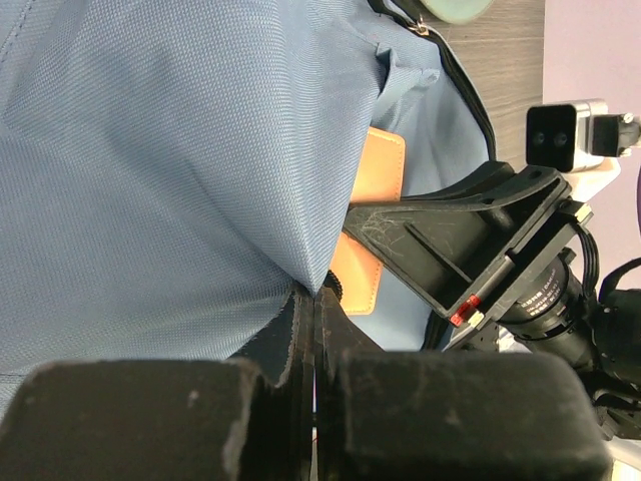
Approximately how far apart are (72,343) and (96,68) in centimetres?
10.9

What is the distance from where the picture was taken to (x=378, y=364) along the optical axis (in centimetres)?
3.4

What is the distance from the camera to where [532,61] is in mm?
567

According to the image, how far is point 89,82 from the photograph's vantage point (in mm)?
146

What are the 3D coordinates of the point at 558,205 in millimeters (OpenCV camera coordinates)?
(131, -20, 216)

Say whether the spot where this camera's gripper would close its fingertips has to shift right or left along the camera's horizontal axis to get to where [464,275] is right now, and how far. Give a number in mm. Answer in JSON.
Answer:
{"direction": "right", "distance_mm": 82}

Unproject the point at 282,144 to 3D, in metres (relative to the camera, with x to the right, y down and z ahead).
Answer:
(-0.014, -0.035, 0.140)

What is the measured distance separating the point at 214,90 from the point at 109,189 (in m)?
0.064

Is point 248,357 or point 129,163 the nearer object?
point 248,357

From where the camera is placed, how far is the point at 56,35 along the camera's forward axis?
0.145 m

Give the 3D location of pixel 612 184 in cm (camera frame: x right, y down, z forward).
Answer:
(44.2, -8.8, 59.1)

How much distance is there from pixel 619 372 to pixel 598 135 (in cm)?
14.2

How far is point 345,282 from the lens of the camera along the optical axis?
0.216 metres

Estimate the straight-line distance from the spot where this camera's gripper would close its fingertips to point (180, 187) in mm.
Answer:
69

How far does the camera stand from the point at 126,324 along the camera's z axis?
0.168m

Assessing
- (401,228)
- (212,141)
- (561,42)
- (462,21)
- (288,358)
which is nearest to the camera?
(288,358)

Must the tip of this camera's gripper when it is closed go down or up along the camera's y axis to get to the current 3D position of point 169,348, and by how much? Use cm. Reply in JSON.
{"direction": "down", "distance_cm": 2.9}

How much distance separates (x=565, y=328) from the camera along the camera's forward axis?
0.249 metres

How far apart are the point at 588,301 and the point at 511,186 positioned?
0.326 feet

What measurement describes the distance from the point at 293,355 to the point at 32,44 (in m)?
0.156

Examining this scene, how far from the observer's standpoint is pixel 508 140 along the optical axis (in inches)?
22.01

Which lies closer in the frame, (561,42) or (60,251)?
(60,251)

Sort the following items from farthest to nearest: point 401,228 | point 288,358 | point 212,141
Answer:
1. point 401,228
2. point 212,141
3. point 288,358

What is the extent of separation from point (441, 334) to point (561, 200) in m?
0.175

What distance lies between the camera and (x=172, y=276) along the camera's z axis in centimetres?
17.2

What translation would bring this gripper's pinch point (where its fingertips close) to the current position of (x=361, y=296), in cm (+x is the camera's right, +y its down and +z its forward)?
(2.6, 1.2, 7.3)

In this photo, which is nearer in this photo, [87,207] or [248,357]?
[248,357]
